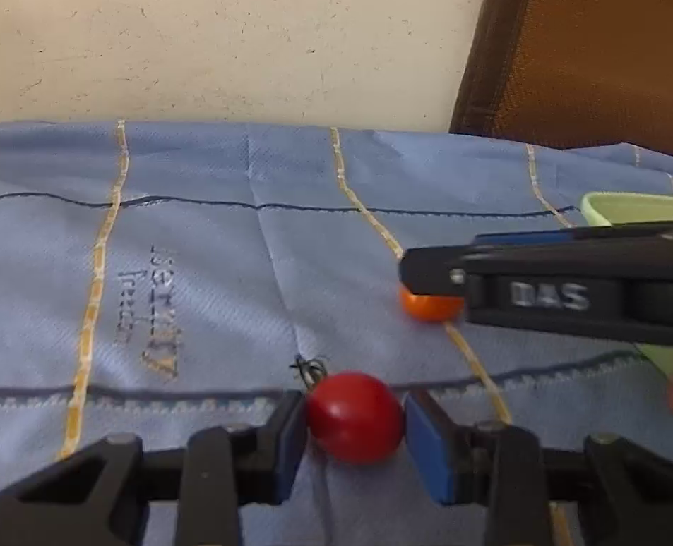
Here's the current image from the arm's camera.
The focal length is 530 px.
**If you measured straight from the red cherry tomato at (355, 417) to point (422, 264) with a ruler, what would you get (mm)?**
70 millimeters.

**Tell me how far into the scene the red cherry tomato at (355, 417) sits, measured from the camera. Report lengths in mm.**
145 millimeters.

**Depth comparison between point (430, 504) and point (638, 109): which is farther?**
Point (638, 109).

**Can you tell how far point (501, 305) is from the camera (mm)?**
140 millimeters.

**What is the range offset of point (422, 264) behind point (111, 504) (mm)?**
123 millimeters.

**Quick one: depth of point (581, 475) (mm)?**
86 millimeters.

**I'd like the distance from the camera to point (198, 257). Report lengths in mm.**
256 millimeters.

